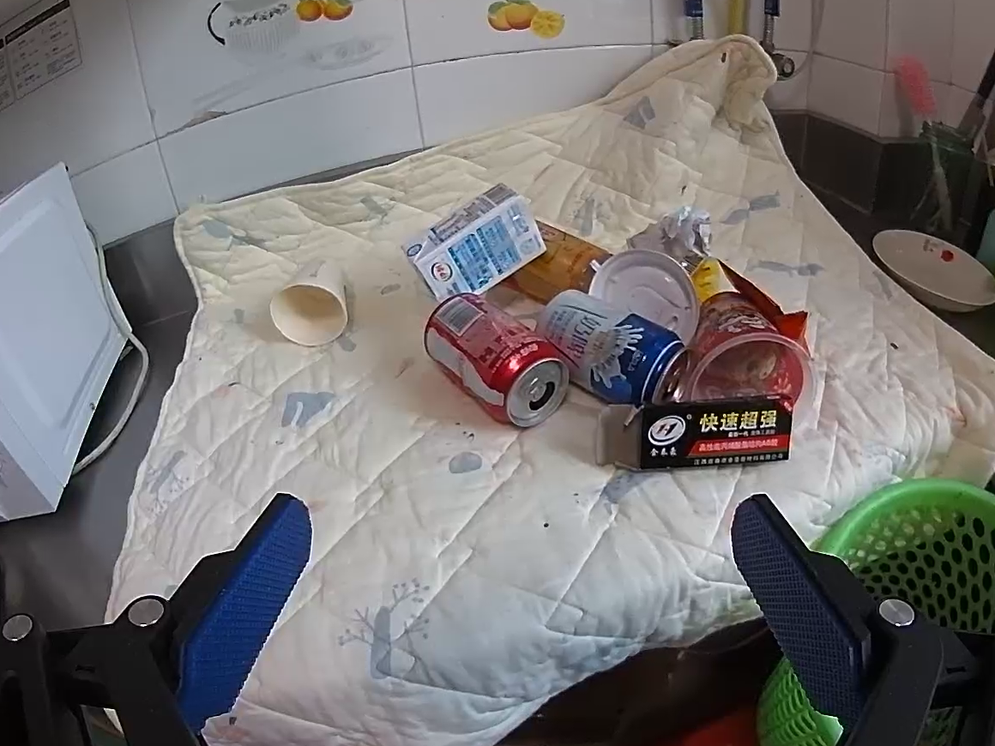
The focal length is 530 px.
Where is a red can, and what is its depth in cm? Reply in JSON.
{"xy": [481, 348], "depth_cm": 36.6}
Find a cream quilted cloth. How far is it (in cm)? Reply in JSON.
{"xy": [481, 568], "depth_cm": 29.2}
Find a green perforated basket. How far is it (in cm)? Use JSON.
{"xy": [938, 545], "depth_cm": 34.0}
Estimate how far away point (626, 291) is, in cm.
43.5
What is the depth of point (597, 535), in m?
0.304
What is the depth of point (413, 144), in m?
0.609
